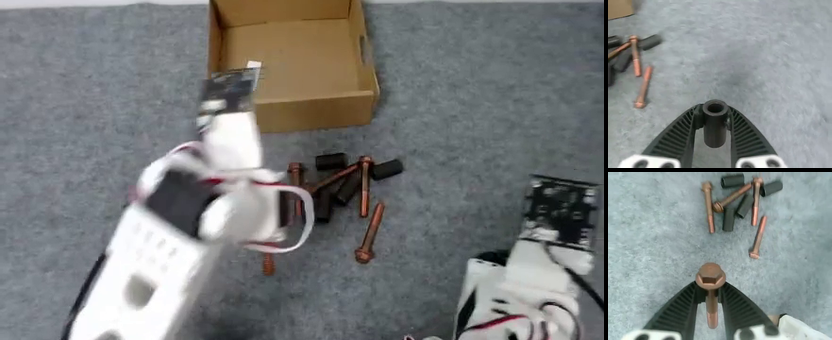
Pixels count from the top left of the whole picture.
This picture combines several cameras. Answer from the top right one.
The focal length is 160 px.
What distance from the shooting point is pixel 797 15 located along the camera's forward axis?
386 mm

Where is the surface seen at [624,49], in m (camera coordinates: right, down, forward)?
(-0.176, -0.062, 0.282)

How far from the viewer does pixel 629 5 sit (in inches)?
11.01

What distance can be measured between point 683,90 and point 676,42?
95mm

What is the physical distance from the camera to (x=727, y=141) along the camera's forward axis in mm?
276

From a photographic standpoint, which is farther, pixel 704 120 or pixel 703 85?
pixel 703 85

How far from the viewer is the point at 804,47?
36.4 cm

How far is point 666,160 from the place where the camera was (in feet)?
0.24

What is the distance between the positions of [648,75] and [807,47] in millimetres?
344

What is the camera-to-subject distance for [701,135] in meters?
0.27

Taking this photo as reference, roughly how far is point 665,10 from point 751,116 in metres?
0.27

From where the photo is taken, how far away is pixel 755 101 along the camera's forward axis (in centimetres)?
30.5

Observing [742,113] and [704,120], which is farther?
[742,113]

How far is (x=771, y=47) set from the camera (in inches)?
13.64

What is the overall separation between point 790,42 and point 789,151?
0.23 meters

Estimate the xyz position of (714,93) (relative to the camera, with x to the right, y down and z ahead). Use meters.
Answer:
(-0.016, 0.018, 0.294)

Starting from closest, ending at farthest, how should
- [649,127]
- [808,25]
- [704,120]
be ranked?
[704,120] < [649,127] < [808,25]
